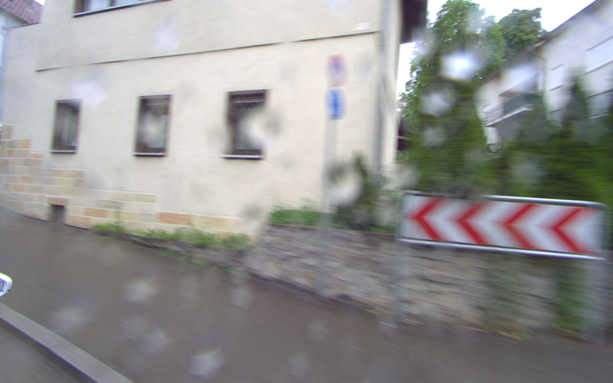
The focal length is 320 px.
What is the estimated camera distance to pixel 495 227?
12.0 ft

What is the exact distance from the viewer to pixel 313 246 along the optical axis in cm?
440

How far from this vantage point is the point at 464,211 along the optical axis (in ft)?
12.1

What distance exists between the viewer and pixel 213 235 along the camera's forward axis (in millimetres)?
5984

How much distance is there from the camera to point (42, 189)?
765 cm

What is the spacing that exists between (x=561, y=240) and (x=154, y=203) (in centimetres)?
672

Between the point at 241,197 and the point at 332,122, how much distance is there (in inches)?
96.5

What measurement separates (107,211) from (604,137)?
8.67m

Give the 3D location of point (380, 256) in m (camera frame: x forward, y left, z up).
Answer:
(3.96, -0.91, -0.68)

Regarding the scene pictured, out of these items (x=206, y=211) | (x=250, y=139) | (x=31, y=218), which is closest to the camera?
(x=206, y=211)

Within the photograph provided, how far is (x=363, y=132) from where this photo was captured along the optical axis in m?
5.21

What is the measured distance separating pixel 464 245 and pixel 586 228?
127cm

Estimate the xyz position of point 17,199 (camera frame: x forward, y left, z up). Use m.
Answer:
(7.91, 7.30, 0.03)

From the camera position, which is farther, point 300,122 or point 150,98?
point 150,98

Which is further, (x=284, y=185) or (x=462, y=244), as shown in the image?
(x=284, y=185)

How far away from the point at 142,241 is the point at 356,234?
4268 mm

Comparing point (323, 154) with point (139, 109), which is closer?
point (323, 154)

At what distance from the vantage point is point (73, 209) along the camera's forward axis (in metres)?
7.25

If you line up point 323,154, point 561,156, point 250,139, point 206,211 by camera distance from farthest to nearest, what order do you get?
1. point 250,139
2. point 206,211
3. point 323,154
4. point 561,156

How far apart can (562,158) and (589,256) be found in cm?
120

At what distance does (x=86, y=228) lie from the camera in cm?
706

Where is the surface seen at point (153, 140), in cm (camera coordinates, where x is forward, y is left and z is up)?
(697, 342, 126)

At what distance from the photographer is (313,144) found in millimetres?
5477
